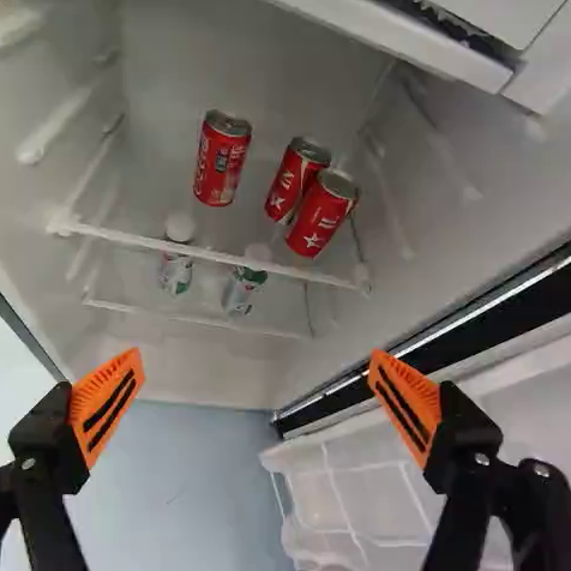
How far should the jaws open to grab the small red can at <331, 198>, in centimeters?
5.1 centimeters
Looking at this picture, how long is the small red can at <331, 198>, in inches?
4.3 inches
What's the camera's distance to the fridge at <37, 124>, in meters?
0.249 meters
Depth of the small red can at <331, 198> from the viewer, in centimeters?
31.6 centimeters
